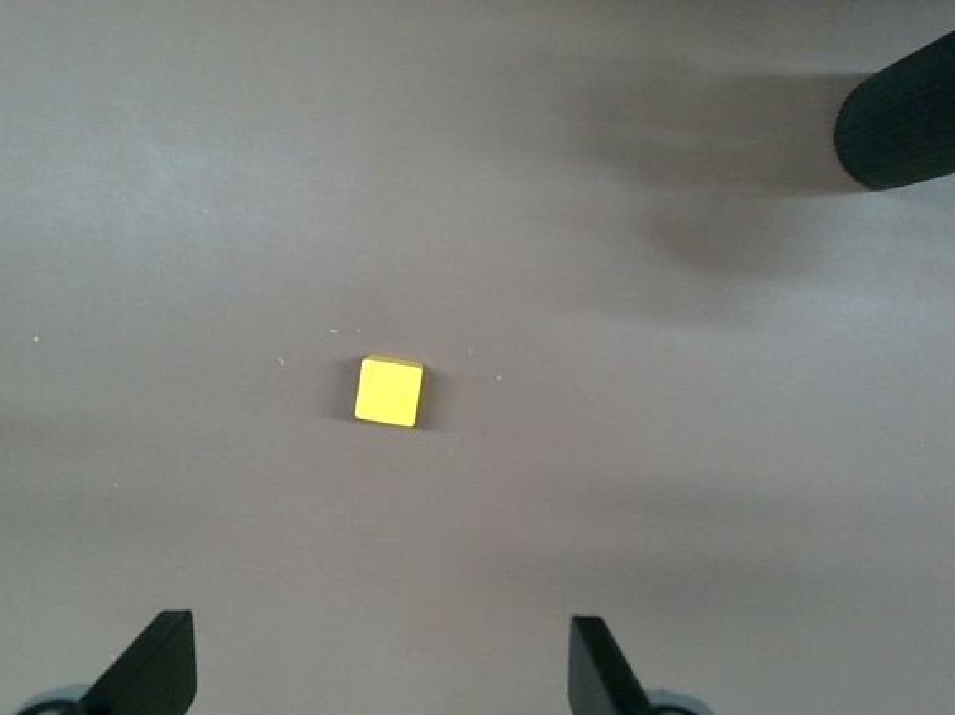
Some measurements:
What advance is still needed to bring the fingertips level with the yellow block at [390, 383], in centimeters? 36.1 centimeters
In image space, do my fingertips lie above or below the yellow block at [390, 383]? below
